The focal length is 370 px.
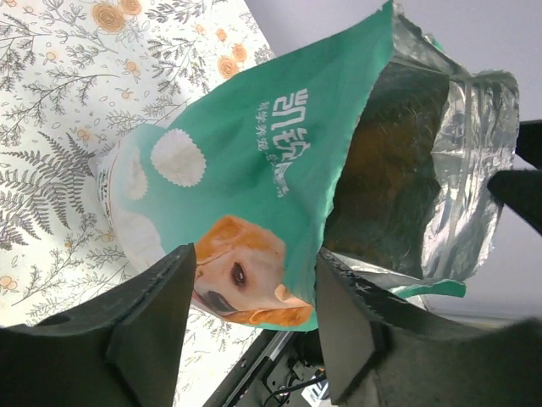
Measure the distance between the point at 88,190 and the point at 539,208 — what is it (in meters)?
0.41

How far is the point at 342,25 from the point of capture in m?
0.58

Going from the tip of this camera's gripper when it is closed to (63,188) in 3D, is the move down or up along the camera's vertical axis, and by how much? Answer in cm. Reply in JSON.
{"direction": "up", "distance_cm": 3.7}

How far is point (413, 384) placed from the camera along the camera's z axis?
57 millimetres

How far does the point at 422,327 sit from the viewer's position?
0.227 ft

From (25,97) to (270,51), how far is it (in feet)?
1.29

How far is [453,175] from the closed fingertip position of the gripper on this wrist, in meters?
0.10

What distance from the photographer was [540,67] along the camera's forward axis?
1.563 feet

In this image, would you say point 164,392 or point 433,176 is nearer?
point 164,392

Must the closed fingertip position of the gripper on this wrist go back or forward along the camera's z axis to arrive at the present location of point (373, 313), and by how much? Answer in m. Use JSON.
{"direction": "back", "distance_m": 0.068}

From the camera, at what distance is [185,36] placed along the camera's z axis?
20.78 inches

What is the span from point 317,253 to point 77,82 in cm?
40.9

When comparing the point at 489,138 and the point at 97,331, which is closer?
the point at 97,331

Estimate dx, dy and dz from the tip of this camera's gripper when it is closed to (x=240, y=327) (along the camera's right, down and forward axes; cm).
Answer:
(-3.6, 15.6, 36.4)

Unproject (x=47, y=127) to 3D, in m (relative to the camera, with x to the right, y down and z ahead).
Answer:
(-0.249, -0.085, 0.394)

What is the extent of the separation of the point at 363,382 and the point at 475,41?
0.55 meters

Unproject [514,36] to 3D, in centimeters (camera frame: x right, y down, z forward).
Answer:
(30.8, -21.2, 47.1)

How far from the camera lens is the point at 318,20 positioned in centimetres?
60.0

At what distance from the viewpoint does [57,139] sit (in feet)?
1.31

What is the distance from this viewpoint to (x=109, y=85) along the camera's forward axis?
44.6 centimetres

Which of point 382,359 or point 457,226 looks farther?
point 457,226

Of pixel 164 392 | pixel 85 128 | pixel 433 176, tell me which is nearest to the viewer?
pixel 164 392

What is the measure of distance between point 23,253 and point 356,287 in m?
0.38

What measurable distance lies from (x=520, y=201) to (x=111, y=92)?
43.8 cm

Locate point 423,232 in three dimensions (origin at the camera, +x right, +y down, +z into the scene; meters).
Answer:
(0.071, 0.014, 0.174)

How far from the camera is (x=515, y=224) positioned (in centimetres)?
61.9

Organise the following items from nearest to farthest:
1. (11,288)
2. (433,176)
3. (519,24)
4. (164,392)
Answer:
(164,392), (433,176), (11,288), (519,24)
